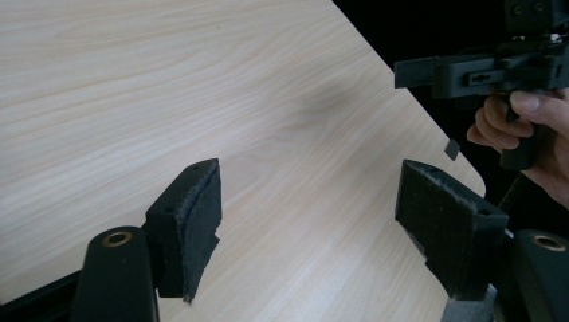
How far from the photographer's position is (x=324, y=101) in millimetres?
361

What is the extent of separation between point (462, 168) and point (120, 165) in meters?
0.461

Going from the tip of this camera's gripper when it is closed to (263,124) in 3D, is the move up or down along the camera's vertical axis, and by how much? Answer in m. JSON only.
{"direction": "up", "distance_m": 0.045}

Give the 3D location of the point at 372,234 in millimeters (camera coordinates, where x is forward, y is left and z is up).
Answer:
(303, -91, -76)

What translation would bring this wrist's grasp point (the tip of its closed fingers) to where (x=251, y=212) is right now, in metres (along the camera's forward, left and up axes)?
(0.136, 0.038, -0.036)

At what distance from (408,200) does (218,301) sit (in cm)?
16.9

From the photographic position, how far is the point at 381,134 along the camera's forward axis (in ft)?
1.275

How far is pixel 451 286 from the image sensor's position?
72 millimetres

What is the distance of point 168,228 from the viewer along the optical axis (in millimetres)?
67

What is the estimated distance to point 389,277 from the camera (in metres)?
0.289

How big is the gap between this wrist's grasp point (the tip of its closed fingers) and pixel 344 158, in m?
0.228

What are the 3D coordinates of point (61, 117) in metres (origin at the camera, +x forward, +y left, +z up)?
(0.210, 0.163, 0.032)

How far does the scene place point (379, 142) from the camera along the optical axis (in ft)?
1.239

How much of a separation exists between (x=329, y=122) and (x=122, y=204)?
0.234 meters

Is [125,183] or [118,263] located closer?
[118,263]

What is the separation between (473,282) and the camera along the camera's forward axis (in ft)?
0.225

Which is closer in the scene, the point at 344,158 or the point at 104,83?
the point at 104,83

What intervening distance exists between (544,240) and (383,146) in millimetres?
327

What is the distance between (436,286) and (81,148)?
360 mm

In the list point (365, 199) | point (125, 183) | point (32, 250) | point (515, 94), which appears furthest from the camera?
point (365, 199)

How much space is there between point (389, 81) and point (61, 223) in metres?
0.448

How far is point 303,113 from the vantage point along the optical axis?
0.334 m

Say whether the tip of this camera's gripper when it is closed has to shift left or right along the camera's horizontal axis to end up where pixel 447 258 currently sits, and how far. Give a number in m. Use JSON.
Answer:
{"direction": "right", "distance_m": 0.032}

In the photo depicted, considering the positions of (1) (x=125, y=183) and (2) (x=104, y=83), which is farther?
(2) (x=104, y=83)

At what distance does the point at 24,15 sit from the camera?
23.1cm

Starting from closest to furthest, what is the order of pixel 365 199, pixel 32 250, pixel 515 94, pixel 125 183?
1. pixel 32 250
2. pixel 125 183
3. pixel 515 94
4. pixel 365 199

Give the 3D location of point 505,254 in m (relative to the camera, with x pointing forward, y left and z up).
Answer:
(0.066, -0.050, -0.021)
